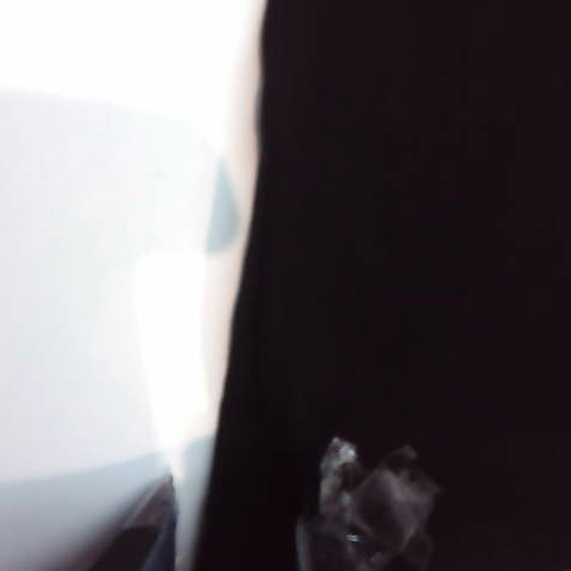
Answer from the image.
Would you say the T-shirt at [433, 239] is less than 3.4 centimeters from the gripper's fingertips?
Answer:
No
